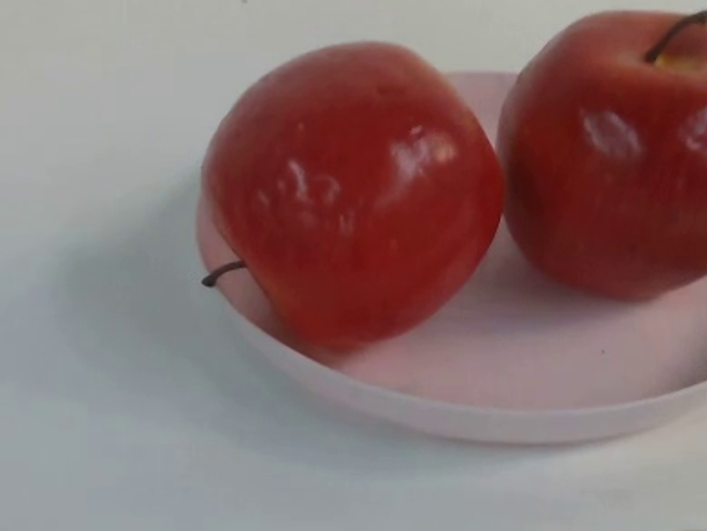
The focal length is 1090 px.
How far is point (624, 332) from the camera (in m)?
0.323
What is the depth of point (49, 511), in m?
0.291
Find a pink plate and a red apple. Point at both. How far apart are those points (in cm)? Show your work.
Pink plate: pixel (528, 361), depth ≈ 31.7 cm
Red apple: pixel (644, 131), depth ≈ 27.9 cm
Difference in the image plane ≈ 6.0 cm
Depth difference = 31.7 − 27.9 = 3.8 cm
Distance = √(difference in the image plane² + depth difference²) = √(6.0² + 3.8²) = 7.1 cm
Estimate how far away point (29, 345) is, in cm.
34.2
